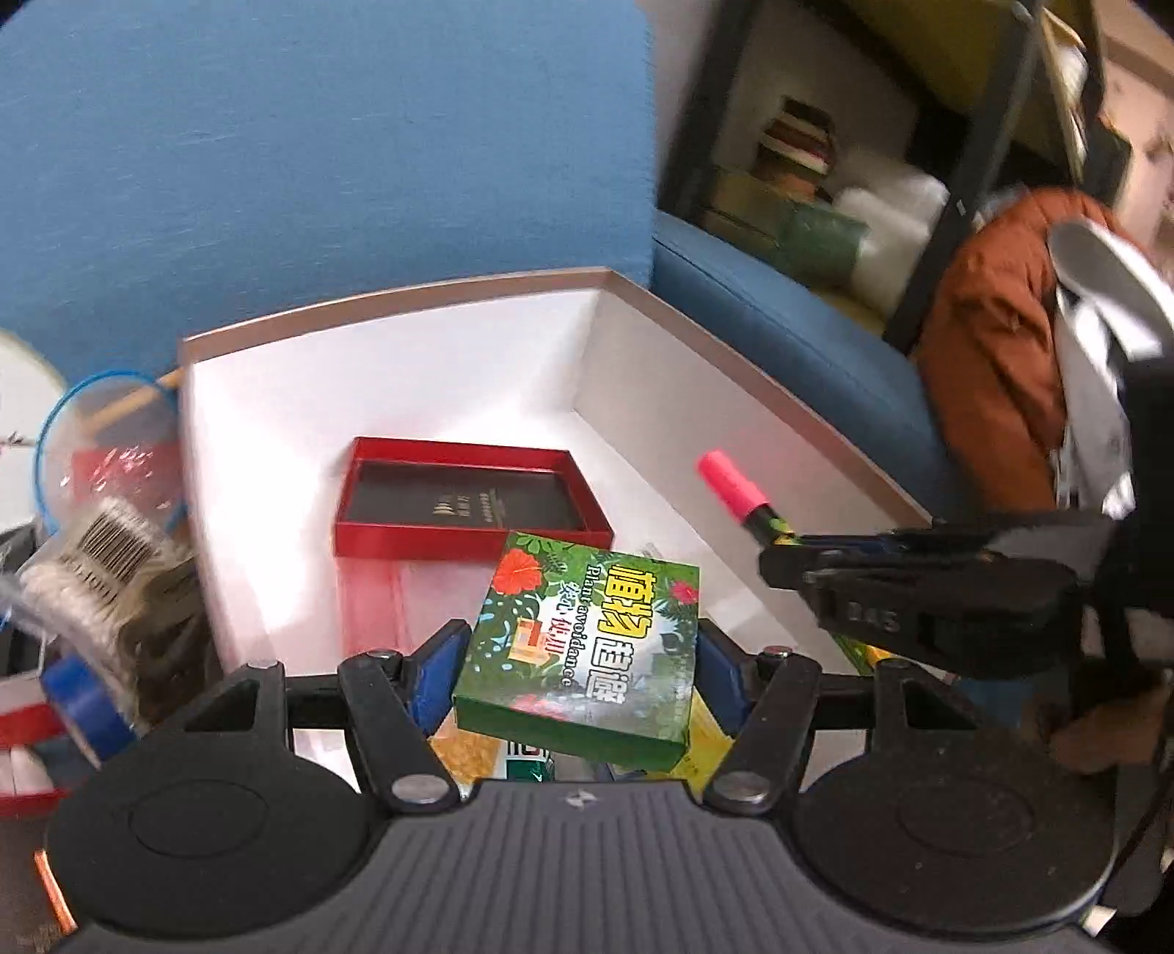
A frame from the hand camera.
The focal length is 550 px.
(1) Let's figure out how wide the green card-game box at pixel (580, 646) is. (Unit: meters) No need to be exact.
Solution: The span of the green card-game box at pixel (580, 646) from edge to edge is 0.06 meters.
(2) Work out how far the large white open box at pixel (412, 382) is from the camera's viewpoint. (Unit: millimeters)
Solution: Measured from the camera, the large white open box at pixel (412, 382) is 306 millimeters away.
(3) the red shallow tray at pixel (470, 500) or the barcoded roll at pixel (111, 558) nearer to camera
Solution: The red shallow tray at pixel (470, 500) and the barcoded roll at pixel (111, 558) differ in depth, and the closer of them is the barcoded roll.
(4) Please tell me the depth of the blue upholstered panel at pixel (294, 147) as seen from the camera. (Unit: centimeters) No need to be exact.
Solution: The range from the camera to the blue upholstered panel at pixel (294, 147) is 21 centimeters.
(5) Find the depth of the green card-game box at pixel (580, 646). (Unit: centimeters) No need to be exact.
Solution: From the viewpoint of this photo, the green card-game box at pixel (580, 646) is 13 centimeters away.
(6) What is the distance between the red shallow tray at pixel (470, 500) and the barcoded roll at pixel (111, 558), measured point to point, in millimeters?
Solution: The segment joining the red shallow tray at pixel (470, 500) and the barcoded roll at pixel (111, 558) has a length of 195 millimeters.
